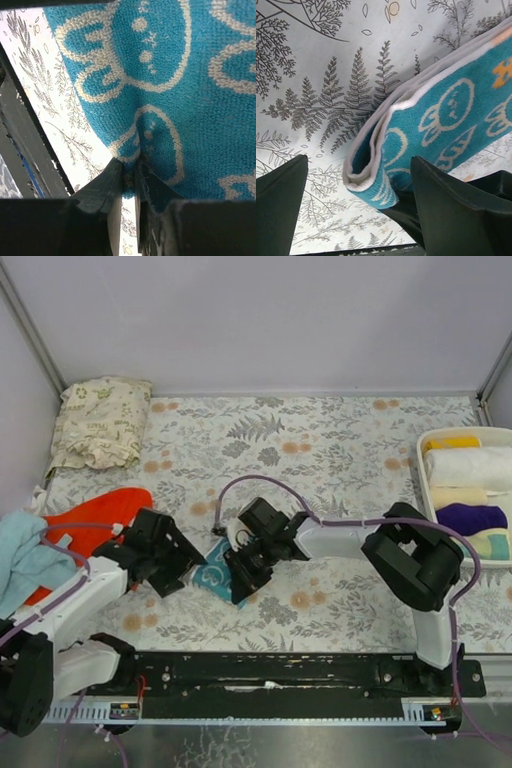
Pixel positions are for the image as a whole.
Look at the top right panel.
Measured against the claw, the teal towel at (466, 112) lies right.
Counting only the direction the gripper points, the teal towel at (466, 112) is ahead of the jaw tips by 6.4 cm.
